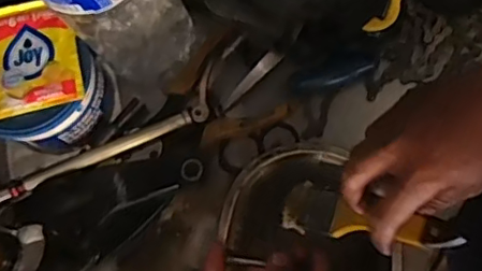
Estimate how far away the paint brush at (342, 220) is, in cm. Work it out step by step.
Opposite edges: (281, 219), (465, 240)
True size across the view ≈ 14.6 cm
Size in the image = √((465 - 281)² + (240 - 219)²) = 185 px
Focal length ≈ 600 px
Depth = focal length × true size / size in the image = 600 × 14.6 / 185 = 47.4 cm
